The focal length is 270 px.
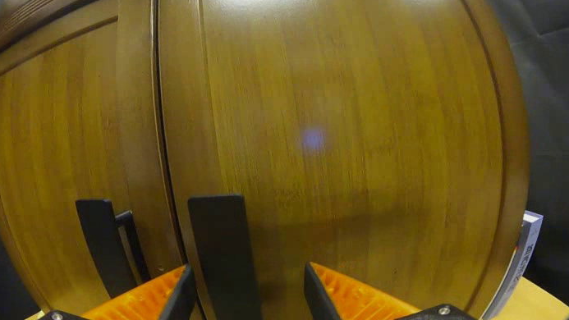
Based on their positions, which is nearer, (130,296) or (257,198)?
(130,296)

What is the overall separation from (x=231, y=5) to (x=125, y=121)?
11.4 centimetres

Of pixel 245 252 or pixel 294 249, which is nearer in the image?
pixel 245 252

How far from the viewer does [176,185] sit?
15.5cm

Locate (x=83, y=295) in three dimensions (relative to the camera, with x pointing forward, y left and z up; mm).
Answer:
(171, 192, -161)

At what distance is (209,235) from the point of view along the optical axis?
0.428 feet

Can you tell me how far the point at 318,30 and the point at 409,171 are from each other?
11.4 cm

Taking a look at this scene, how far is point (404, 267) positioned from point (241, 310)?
0.12 m

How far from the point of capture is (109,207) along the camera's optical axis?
0.12 meters

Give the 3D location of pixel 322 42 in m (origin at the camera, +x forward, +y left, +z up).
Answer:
(0.145, -0.025, 0.081)

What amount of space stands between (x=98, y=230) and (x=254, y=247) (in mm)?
100

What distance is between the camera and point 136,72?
0.486 feet

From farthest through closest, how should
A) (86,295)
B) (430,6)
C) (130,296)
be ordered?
1. (86,295)
2. (430,6)
3. (130,296)

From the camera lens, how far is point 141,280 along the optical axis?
0.493ft

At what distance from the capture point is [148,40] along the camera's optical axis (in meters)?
0.15

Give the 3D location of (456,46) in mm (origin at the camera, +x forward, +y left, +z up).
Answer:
(141, -127, 87)

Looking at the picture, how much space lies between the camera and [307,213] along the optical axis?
0.16 meters

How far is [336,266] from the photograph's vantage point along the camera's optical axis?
161 mm

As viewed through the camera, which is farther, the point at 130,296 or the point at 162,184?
the point at 162,184

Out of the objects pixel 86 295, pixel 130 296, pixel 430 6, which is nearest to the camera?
pixel 130 296

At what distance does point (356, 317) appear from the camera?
8.9 centimetres

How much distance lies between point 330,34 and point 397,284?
199 millimetres

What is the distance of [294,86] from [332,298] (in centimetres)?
13.1
